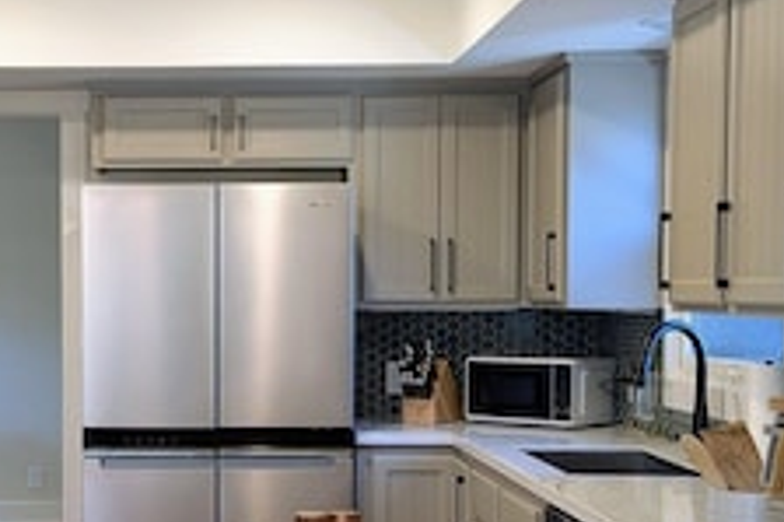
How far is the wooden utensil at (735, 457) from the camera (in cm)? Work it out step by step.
Edge pixels: (732, 421), (732, 490)
Actual size ~ 10.8 cm
Apparent size = 490 - 421 = 69 px
Focal length ~ 1420 px
Depth = focal length * actual size / apparent size = 1420 * 10.8 / 69 = 222.3 cm
